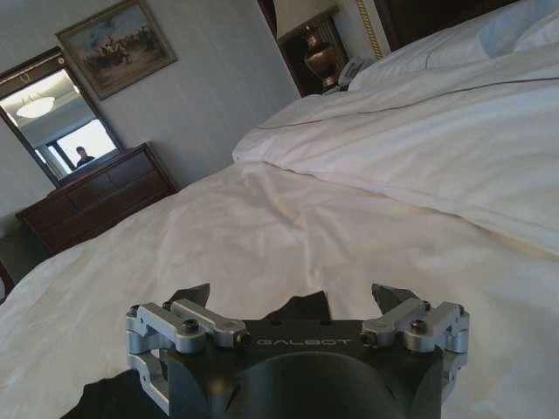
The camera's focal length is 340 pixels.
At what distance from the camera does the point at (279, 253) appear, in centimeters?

Around 53.3 cm.

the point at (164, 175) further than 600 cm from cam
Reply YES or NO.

NO

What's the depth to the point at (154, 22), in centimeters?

300.8 cm.

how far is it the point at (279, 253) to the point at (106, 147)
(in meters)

approx 3.090 m

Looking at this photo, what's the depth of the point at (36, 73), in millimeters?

Maybe 2836 mm.

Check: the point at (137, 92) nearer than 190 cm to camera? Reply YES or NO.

NO

